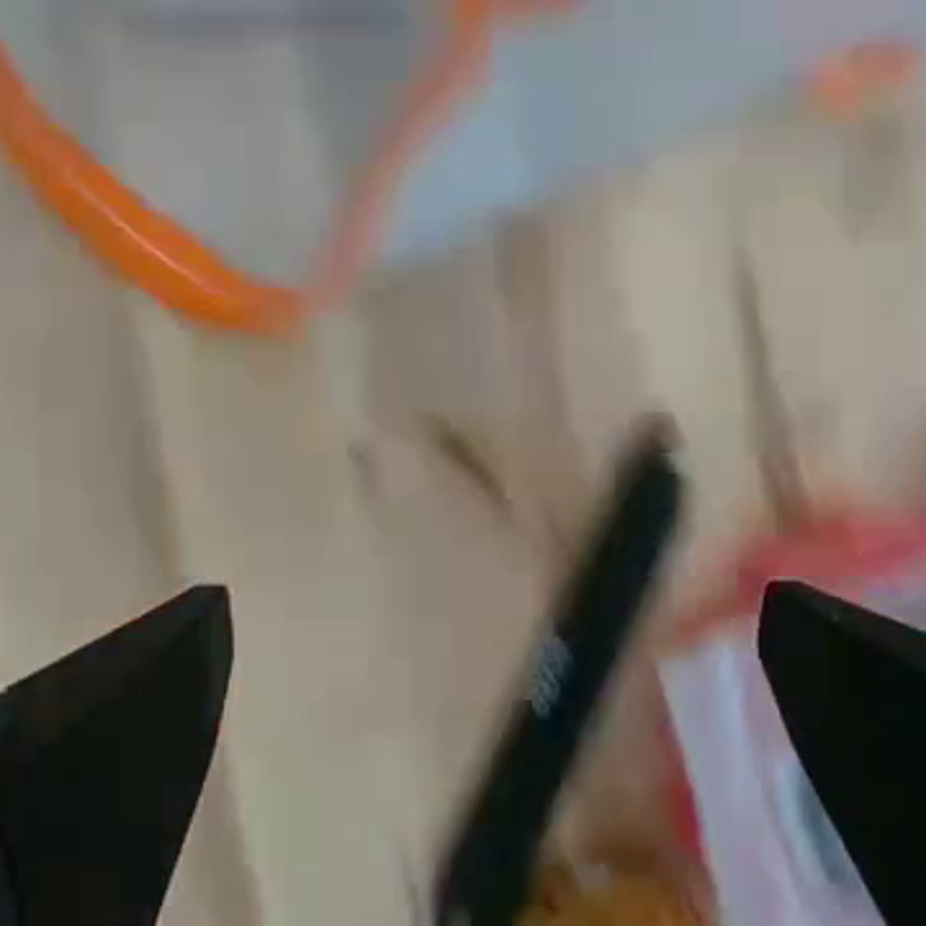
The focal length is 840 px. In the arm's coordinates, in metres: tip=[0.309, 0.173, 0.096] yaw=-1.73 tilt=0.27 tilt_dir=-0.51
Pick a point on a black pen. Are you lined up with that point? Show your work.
Black pen: at (577, 672)
Spot straight below the gripper: (416, 496)
Error right in the image ≈ 0.042 m
Error up in the image ≈ -0.046 m
Image right, in the arm's axes = (cos(yaw), sin(yaw)) = (cos(-1.73), sin(-1.73)) = (-0.159, -0.987)
Image up, in the arm's axes = (-sin(yaw), cos(yaw)) = (0.987, -0.159)
Move = error right · image right + error up · image up = 0.042 · (-0.159, -0.987) + (-0.046) · (0.987, -0.159) = (-0.052, -0.034) m
Goal = tip + move = (0.309, 0.173) + (-0.052, -0.034) = (0.257, 0.139) m
Length of the move = √((-0.052)² + (-0.034)²) = 0.062 m
Lined up (within 0.02 m)? 0.062 ≥ 0.02, so no
